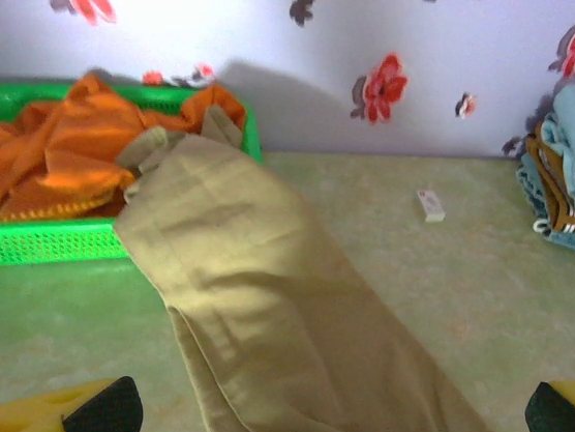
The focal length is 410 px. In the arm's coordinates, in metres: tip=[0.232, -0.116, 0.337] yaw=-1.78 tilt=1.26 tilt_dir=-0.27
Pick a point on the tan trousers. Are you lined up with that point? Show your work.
Tan trousers: at (290, 312)
Where the gripper would land, going straight down: below the picture
Offset right in the picture ≈ -0.001 m
Offset up in the picture ≈ 0.224 m
Picture right, in the arm's axes = (cos(yaw), sin(yaw)) = (cos(-1.78), sin(-1.78)) = (-0.208, -0.978)
Picture up, in the arm's axes = (-sin(yaw), cos(yaw)) = (0.978, -0.208)
Move = offset right × picture right + offset up × picture up = -0.001 × (-0.208, -0.978) + 0.224 × (0.978, -0.208) = (0.219, -0.046) m
New position = tip + move = (0.232, -0.116) + (0.219, -0.046) = (0.451, -0.162) m
Distance to move = √(0.219² + (-0.046)²) = 0.224 m
Lined up (within 0.02 m)? 0.224 ≥ 0.02, so no
